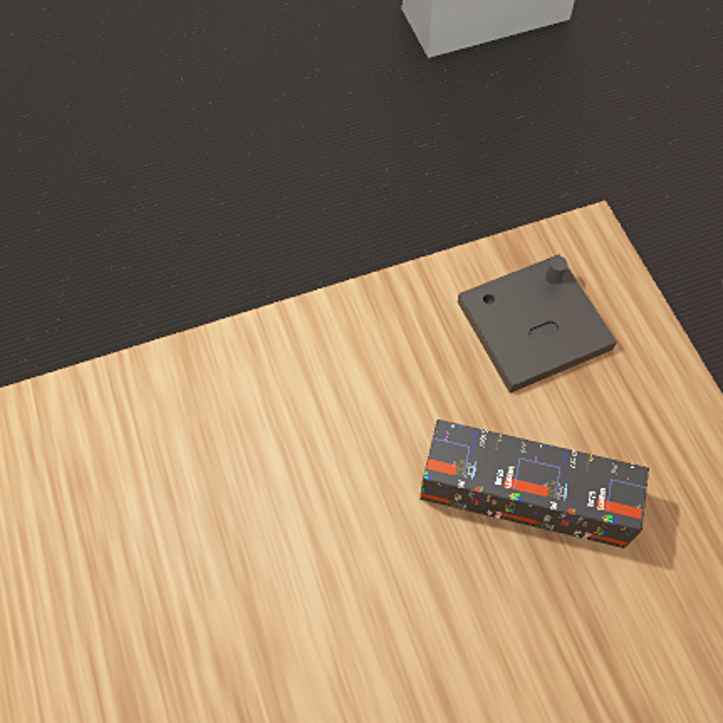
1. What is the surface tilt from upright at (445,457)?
90°
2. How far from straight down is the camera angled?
27°
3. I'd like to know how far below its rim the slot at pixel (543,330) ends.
3 millimetres
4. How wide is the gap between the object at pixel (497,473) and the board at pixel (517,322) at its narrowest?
52 millimetres
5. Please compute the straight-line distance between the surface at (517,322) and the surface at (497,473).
138 millimetres
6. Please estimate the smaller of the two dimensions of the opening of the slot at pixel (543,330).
11 millimetres
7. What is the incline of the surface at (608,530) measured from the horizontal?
89°
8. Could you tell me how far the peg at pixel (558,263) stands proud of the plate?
20 millimetres
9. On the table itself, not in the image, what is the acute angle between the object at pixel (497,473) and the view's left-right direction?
14°
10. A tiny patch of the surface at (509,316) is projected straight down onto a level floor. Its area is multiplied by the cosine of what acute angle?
0°
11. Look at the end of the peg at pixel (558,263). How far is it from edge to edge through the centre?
13 millimetres
